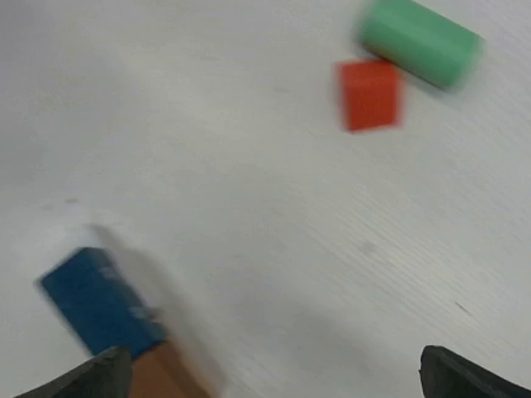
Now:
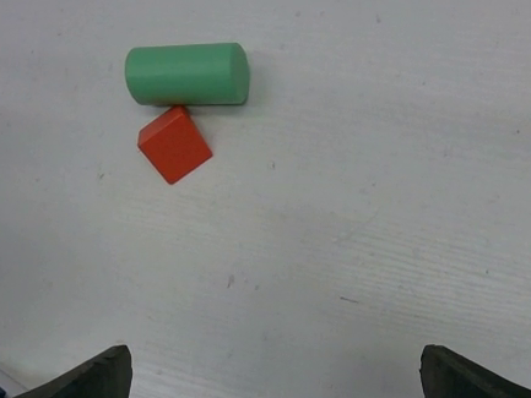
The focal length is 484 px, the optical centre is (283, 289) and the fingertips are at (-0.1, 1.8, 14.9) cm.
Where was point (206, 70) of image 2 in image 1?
[436, 46]
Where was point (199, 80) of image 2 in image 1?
[424, 50]
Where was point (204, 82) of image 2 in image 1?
[427, 55]
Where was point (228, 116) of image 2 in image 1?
[430, 96]
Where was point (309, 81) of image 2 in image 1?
[516, 104]
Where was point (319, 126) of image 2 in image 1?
[504, 150]
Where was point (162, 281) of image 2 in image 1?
[301, 218]
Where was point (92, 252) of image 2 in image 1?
[242, 159]
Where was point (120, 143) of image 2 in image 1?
[314, 66]
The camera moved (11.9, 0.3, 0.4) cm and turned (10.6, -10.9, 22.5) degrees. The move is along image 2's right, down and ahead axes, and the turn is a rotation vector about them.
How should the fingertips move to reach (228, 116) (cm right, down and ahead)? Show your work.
Same point in image 1: (430, 96)
Lens distortion: small
Corrected for the turn = (430, 96) rotated by (-10.6, 10.9, -22.5) degrees = (451, 125)
Parallax in x = 451 − 228 = 223 px
Pixels from centre = 451 − 283 = 168 px
Depth = (focal length × move right − pixels from centre × move ahead) ÷ parallax = (484 × 11.9 − 168 × 0.4) ÷ 223 = (5759.6 − 67.2) ÷ 223 = 5692.4 ÷ 223 = 25.5 cm
Right of the camera = (x − centre x) × depth ÷ focal length = (228 − 283) × 25.5 ÷ 484 = -2.9 cm
Down from the camera = (y − centre y) × depth ÷ focal length = (116 − 289) × 25.5 ÷ 484 = -9.1 cm
From the fingertips = (right, down, depth) − fingertips = (-2.9, -9.1, 25.5) − (-0.1, 1.8, 14.9) = (-2.8, -10.9, 10.6) cm
Would the fingertips close on that exact spot? no
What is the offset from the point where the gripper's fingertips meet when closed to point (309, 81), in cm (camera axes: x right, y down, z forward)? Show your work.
Same point in image 1: (516, 104)
Lens distortion: small
Corrected for the turn = (516, 104) rotated by (-10.6, 10.9, -22.5) degrees = (539, 93)
Parallax in x = 539 − 309 = 230 px
Pixels from centre = 539 − 283 = 256 px
Depth = (focal length × move right − pixels from centre × move ahead) ÷ parallax = (484 × 11.9 − 256 × 0.4) ÷ 230 = (5759.6 − 102.4) ÷ 230 = 5657.2 ÷ 230 = 24.6 cm
Right of the camera = (x − centre x) × depth ÷ focal length = (309 − 283) × 24.6 ÷ 484 = 1.3 cm
Down from the camera = (y − centre y) × depth ÷ focal length = (81 − 289) × 24.6 ÷ 484 = -10.6 cm
From the fingertips = (right, down, depth) − fingertips = (1.3, -10.6, 24.6) − (-0.1, 1.8, 14.9) = (1.4, -12.4, 9.7) cm
Would the fingertips close on that exact spot? no
